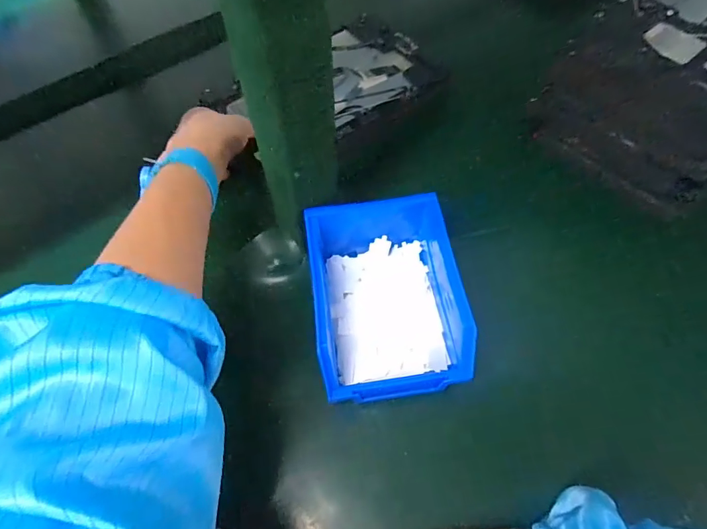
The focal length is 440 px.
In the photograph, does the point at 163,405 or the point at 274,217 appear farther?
the point at 274,217

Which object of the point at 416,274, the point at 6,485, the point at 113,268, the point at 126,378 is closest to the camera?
the point at 6,485

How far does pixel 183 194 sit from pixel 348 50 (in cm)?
33.5

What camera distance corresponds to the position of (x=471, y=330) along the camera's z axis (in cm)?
30.0

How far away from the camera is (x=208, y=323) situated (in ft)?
0.76

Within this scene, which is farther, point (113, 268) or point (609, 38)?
point (609, 38)

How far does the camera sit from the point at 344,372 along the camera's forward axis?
0.34 m

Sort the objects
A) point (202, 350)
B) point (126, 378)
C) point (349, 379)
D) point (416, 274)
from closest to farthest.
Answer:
point (126, 378), point (202, 350), point (349, 379), point (416, 274)

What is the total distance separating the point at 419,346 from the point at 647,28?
32.5 cm

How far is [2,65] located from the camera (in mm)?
993

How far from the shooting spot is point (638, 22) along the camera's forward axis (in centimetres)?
36.9

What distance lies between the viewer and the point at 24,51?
102.7 centimetres

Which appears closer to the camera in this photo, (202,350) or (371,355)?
(202,350)

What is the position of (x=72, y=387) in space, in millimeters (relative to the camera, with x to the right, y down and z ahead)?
(-112, 49, 176)

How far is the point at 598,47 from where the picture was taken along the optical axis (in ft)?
1.31

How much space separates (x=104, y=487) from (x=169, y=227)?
0.500ft

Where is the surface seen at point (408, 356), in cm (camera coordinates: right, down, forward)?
(4.3, 7.3, 34.8)

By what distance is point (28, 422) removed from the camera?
164 mm

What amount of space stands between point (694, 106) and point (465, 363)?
0.28 meters

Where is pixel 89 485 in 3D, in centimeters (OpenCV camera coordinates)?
(-9.2, 7.7, 15.4)

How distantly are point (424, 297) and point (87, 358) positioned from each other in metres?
0.25

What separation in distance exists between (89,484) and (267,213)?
10.94 inches

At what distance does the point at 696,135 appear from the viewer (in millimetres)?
357
